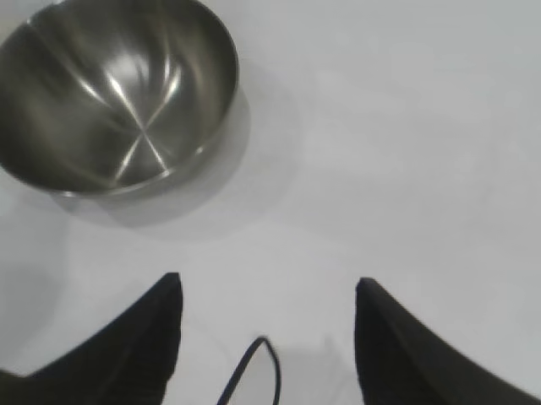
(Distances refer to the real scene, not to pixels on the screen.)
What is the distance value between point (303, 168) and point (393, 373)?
0.305 meters

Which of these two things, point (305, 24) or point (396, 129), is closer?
point (396, 129)

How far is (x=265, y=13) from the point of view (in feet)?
1.540

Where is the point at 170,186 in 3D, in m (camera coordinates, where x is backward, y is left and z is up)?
(-0.356, 0.085, 0.006)

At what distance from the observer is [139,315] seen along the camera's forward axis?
0.094 metres

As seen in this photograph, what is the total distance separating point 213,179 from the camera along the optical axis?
39.0 cm

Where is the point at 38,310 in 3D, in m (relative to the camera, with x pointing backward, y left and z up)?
(-0.349, 0.187, -0.094)

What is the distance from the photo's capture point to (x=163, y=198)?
385 mm

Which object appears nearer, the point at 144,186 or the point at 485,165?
the point at 144,186

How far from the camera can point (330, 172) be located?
38.7cm

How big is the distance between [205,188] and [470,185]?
9.07 inches

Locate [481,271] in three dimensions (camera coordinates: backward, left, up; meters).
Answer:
(-0.346, -0.165, -0.062)

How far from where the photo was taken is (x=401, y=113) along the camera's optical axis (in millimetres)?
409

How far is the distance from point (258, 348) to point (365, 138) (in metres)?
0.206

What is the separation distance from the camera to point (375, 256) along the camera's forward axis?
1.162 ft

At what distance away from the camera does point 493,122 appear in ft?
1.311

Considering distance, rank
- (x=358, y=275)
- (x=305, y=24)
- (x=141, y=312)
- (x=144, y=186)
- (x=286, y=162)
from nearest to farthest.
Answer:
(x=141, y=312) → (x=144, y=186) → (x=358, y=275) → (x=286, y=162) → (x=305, y=24)

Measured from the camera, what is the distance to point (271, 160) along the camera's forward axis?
0.395 meters

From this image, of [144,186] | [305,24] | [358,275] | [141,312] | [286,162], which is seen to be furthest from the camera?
[305,24]

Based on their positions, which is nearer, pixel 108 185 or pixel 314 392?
pixel 314 392

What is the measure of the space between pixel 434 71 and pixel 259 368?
0.318 metres

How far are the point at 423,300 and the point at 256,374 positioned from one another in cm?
13.9

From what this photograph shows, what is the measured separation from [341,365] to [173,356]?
0.785 feet
